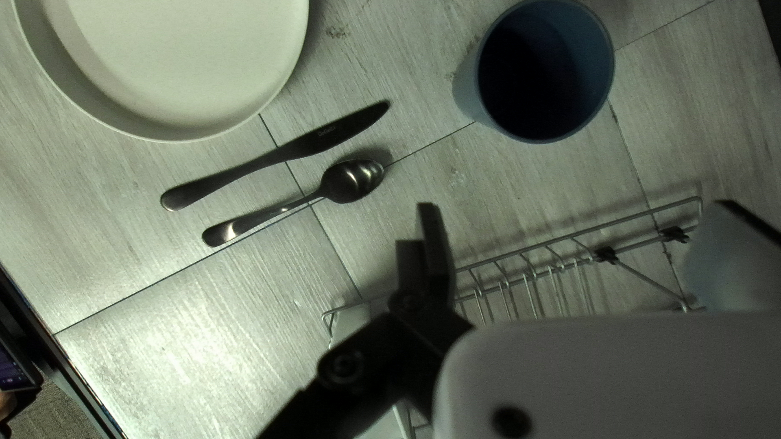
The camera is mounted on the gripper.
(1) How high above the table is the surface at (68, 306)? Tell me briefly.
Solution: Relative to the table, the height of the surface at (68, 306) is 0.0 inches.
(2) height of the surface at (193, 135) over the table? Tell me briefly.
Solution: Relative to the table, the height of the surface at (193, 135) is 0.7 inches.
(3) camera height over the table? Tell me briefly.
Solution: The camera is 17.1 inches above the table.
